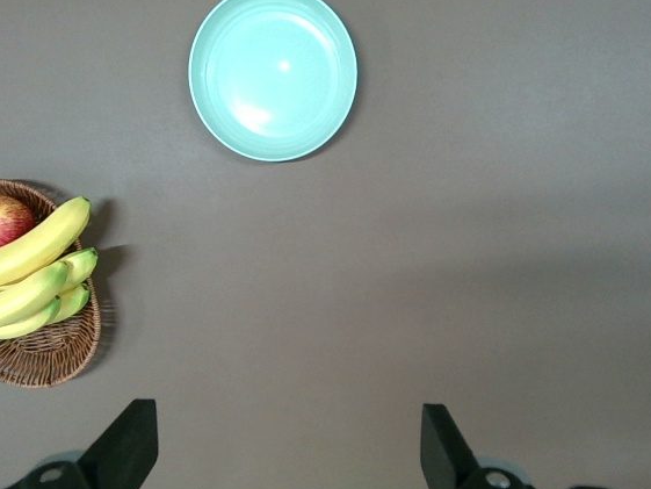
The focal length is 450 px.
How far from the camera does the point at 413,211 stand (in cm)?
57.7

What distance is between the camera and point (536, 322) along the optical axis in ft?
1.96

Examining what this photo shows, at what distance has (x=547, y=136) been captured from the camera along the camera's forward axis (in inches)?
22.06

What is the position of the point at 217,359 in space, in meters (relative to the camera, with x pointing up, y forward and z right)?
(-0.159, 0.613, -0.149)

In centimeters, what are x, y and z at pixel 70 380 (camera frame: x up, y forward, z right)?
(-19.3, 62.2, -36.2)

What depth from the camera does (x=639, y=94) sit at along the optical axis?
0.55m

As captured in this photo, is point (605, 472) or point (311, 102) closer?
point (311, 102)

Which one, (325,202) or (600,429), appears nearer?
(325,202)

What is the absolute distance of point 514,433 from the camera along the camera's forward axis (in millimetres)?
624

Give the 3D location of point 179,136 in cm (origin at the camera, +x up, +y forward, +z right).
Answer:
(13.6, 56.6, -18.4)

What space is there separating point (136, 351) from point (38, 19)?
0.44 meters

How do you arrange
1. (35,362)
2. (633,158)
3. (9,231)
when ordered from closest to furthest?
1. (9,231)
2. (633,158)
3. (35,362)

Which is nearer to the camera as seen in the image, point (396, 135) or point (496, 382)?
point (396, 135)

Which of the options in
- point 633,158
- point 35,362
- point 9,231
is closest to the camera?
point 9,231

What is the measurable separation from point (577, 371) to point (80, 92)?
2.445ft

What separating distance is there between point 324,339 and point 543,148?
0.37 metres

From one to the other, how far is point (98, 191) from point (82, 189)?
0.066ft

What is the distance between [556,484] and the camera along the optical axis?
2.084 ft

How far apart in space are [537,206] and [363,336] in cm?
27.9

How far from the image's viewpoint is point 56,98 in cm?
56.0

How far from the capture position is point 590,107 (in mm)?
554

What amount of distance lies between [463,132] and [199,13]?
0.35 metres

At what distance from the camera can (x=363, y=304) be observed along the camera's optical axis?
0.60m
